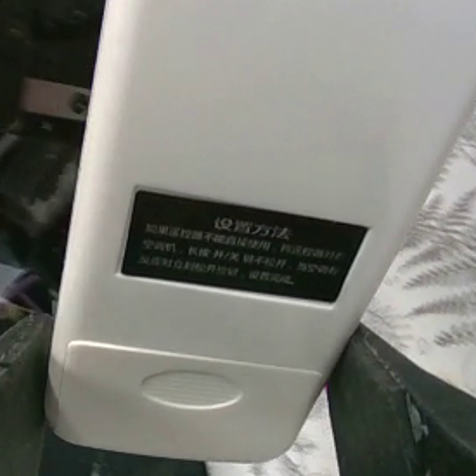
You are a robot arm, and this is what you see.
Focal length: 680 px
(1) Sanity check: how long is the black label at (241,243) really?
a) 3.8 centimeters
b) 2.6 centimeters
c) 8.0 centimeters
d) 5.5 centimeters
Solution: a
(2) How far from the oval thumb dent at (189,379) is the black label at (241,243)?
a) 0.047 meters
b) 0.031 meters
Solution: b
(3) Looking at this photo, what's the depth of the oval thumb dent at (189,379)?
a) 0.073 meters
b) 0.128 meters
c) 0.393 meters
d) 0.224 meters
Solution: b
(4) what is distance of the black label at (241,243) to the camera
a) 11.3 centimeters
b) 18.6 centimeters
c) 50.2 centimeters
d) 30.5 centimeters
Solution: a
